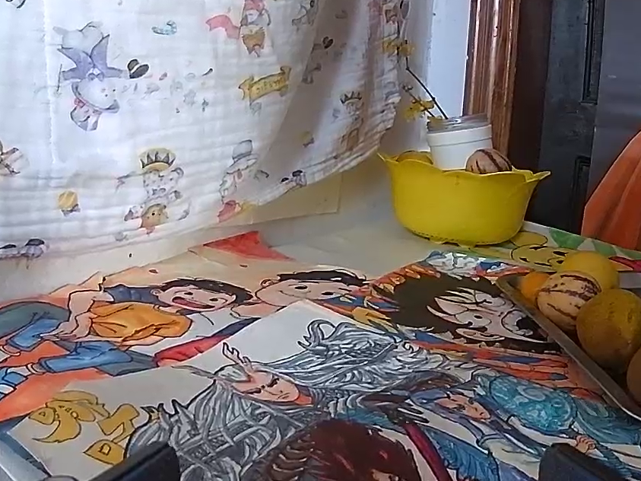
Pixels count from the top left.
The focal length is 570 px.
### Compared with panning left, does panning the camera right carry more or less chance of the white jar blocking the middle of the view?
More

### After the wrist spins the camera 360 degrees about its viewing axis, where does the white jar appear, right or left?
Right

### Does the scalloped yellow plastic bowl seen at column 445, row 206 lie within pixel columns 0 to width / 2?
No

